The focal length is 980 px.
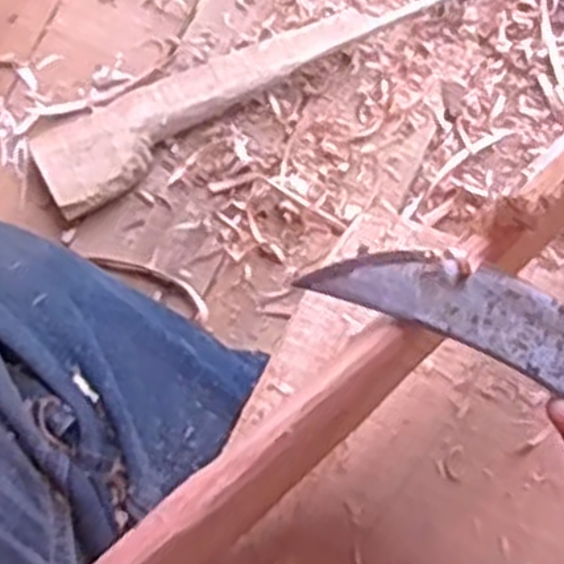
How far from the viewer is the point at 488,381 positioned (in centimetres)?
40.2

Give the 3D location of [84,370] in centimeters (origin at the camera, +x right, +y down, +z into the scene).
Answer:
(-7.7, 3.5, 39.6)

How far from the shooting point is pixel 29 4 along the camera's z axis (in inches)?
25.80

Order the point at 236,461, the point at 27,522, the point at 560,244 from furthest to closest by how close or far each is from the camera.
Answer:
the point at 560,244
the point at 27,522
the point at 236,461

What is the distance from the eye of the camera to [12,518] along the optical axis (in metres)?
0.378

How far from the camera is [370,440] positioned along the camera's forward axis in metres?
0.401

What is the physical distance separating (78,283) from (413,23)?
0.316m

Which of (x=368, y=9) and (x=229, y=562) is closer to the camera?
(x=229, y=562)

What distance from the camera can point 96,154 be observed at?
2.024 ft

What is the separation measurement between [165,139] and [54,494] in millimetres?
296

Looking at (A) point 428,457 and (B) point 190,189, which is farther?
(B) point 190,189

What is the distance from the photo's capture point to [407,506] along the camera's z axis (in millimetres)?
391

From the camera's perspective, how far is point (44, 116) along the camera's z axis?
64.2 centimetres

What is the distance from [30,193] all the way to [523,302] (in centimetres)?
42.9

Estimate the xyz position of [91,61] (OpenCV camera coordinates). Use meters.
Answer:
(-0.124, -0.144, 0.644)

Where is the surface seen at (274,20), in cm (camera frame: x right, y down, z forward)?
(-0.5, -17.1, 63.6)

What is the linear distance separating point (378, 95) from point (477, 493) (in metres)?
0.309

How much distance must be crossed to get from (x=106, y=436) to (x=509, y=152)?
0.336m

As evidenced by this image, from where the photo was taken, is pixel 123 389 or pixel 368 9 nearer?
pixel 123 389

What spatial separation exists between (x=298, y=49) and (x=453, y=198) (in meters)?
0.136

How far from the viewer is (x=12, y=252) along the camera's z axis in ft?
1.334

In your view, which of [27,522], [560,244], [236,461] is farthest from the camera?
[560,244]

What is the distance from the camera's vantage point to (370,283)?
0.867 ft
